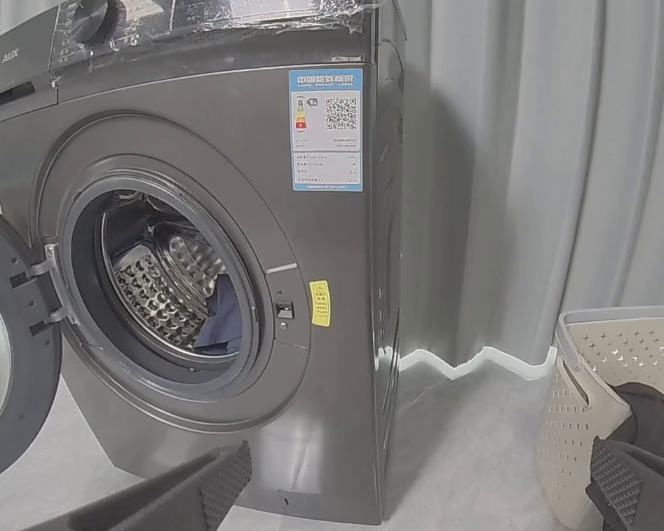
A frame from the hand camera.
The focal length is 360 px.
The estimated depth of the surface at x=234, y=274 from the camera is 41.1 centimeters.
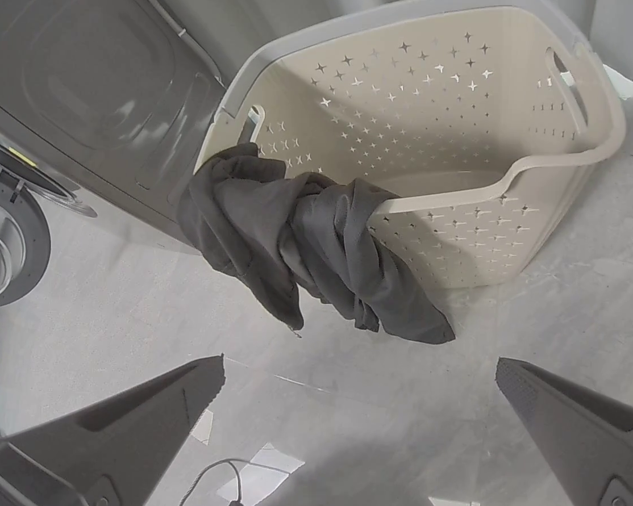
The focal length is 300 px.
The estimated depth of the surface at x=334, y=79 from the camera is 37.5 centimeters.
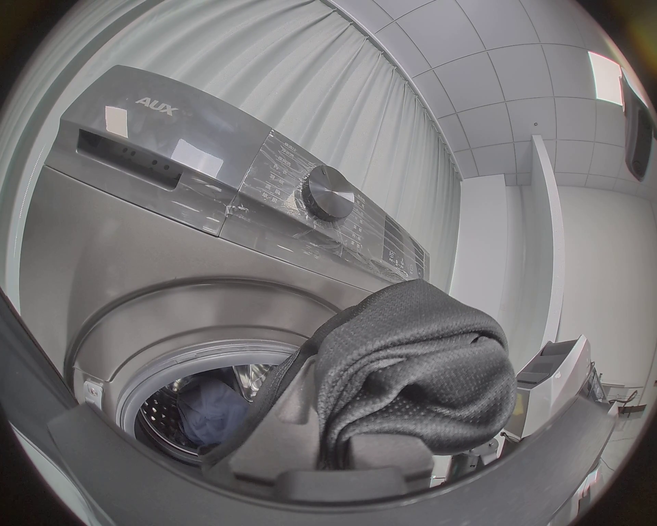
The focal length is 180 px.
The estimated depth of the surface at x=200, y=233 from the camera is 12.1 centimeters.
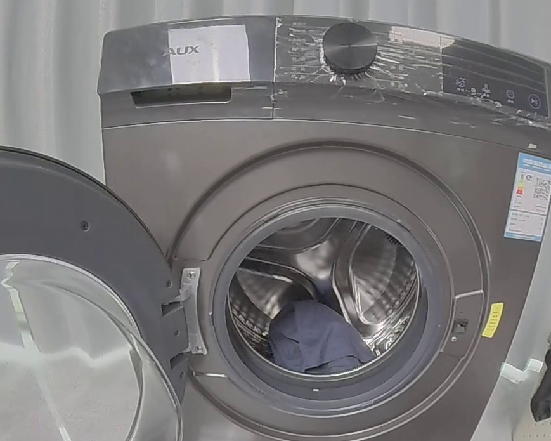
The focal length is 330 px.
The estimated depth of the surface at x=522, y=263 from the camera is 38.7 centimeters.
